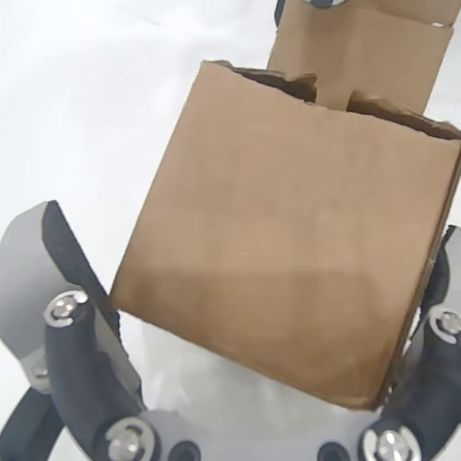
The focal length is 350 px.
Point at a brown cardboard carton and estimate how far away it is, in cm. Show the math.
Location: (286, 238)
Endpoints: (157, 173), (426, 277)
Apparent size = sqrt((426 - 157)**2 + (277 - 173)**2) = 288 px
Real size ~ 8.5 cm
Depth = focal length * real size / apparent size = 350 * 8.5 / 288 = 10.3 cm
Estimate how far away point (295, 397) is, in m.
0.156
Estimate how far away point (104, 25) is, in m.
0.263
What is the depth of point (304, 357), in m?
0.090
